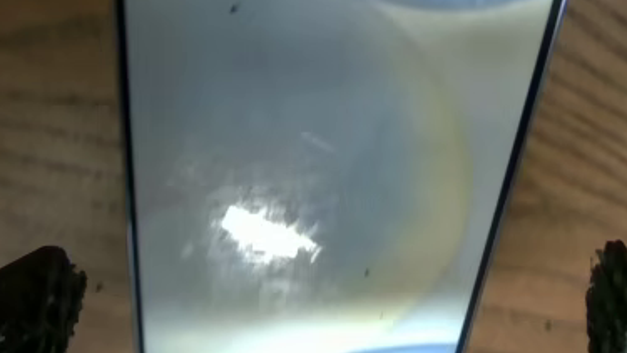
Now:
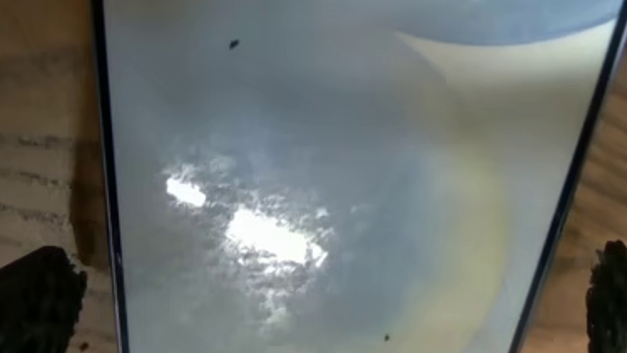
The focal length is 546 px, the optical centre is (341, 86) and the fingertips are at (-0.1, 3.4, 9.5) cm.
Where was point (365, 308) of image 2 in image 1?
[348, 248]
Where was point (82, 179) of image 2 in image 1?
[102, 133]
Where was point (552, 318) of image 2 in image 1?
[515, 260]
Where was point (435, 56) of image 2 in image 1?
[404, 21]
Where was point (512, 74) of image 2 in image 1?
[469, 37]
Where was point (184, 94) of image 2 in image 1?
[192, 56]
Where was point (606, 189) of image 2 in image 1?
[556, 142]
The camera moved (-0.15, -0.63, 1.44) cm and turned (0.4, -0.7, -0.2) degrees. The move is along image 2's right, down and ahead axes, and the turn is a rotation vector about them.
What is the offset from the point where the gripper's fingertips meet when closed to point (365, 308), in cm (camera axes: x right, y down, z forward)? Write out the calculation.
Match in image 1: (348, 248)
Lens distortion: small
With the camera's turn undone = (348, 248) rotated by (-0.4, 0.7, 0.2) degrees = (354, 252)
Parallax in y = 252 − 308 = -56 px
Pixels from centre = 252 − 86 = 166 px
Depth = (focal length × move down − pixels from centre × move ahead) / parallax = (546 × (-0.63) − 166 × 1.44) / (-56) = (-343.98 − 239.04) / (-56) = -583.02 / (-56) = 10.4 cm
Right of the camera = (x − centre x) × depth / focal length = (365 − 341) × 10.4 / 546 = 0.5 cm
Down from the camera = (y − centre y) × depth / focal length = (308 − 86) × 10.4 / 546 = 4.2 cm
From the fingertips = (right, down, depth) − fingertips = (0.5, 4.2, 10.4) − (-0.1, 3.4, 9.5) = (0.6, 0.8, 0.9) cm
Between the fingers? maybe
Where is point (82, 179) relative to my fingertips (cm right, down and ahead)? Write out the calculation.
Match in image 1: (102, 133)
Lens distortion: small
With the camera's turn undone = (102, 133) rotated by (-0.4, 0.7, 0.2) degrees = (110, 136)
Parallax in y = 136 − 179 = -43 px
Pixels from centre = 136 − 86 = 50 px
Depth = (focal length × move down − pixels from centre × move ahead) / parallax = (546 × (-0.63) − 50 × 1.44) / (-43) = (-343.98 − 72) / (-43) = -415.98 / (-43) = 9.7 cm
Right of the camera = (x − centre x) × depth / focal length = (82 − 341) × 9.7 / 546 = -4.6 cm
Down from the camera = (y − centre y) × depth / focal length = (179 − 86) × 9.7 / 546 = 1.7 cm
From the fingertips = (right, down, depth) − fingertips = (-4.6, 1.7, 9.7) − (-0.1, 3.4, 9.5) = (-4.5, -1.7, 0.2) cm
Between the fingers? maybe
